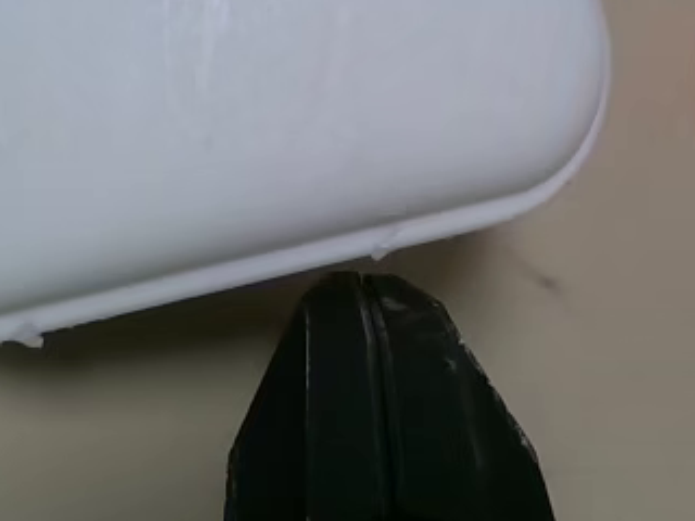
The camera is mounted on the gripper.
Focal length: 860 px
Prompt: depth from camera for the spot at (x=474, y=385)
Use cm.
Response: 9.6 cm

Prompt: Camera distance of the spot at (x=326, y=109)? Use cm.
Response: 11.0 cm

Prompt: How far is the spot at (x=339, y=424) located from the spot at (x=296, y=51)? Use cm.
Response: 4.8 cm

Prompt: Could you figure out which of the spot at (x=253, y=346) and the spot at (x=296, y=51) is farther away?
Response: The spot at (x=253, y=346)

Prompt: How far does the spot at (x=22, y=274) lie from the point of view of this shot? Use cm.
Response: 10.3 cm

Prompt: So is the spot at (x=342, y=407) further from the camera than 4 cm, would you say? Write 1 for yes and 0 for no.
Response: 1

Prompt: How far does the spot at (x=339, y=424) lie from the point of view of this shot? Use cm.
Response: 9.0 cm

